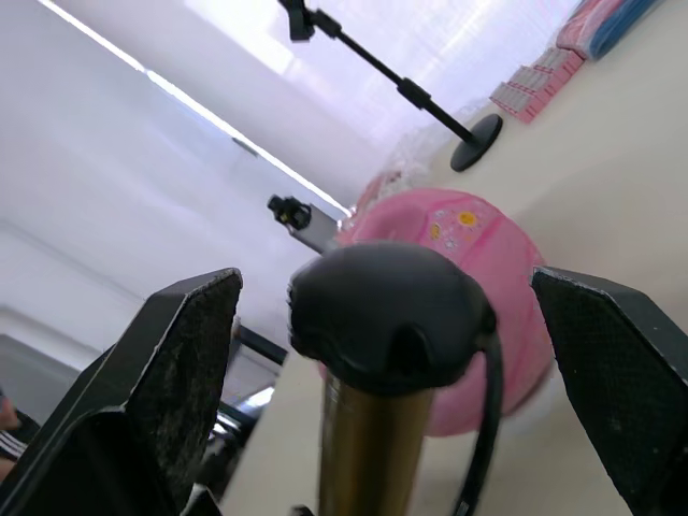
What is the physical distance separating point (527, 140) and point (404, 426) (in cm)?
48.8

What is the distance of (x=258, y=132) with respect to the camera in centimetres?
103.3

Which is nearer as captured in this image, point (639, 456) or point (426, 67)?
point (639, 456)

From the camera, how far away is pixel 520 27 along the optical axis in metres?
0.609

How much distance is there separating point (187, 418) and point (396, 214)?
8.88 inches

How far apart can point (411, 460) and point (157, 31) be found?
1095 millimetres

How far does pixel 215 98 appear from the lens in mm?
1007

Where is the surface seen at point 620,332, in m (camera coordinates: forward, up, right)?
(0.069, -0.013, 0.046)

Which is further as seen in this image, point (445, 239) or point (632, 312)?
point (445, 239)

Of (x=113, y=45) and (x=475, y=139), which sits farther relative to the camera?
(x=113, y=45)

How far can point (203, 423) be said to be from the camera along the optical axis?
0.251 ft

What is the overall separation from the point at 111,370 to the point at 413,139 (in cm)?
69.5

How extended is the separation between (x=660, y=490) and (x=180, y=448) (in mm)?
74

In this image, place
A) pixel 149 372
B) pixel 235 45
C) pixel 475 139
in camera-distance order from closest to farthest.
pixel 149 372 → pixel 475 139 → pixel 235 45

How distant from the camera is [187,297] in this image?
0.242 feet

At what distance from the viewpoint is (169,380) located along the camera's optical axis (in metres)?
0.065

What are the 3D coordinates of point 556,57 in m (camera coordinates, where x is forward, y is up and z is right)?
(0.515, 0.245, 0.260)

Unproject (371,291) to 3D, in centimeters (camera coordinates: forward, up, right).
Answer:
(8.1, -0.7, 0.5)

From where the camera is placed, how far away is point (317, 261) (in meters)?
0.096

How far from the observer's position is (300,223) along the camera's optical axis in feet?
2.945

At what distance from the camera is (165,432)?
64 mm

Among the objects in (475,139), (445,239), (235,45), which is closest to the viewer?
(445,239)
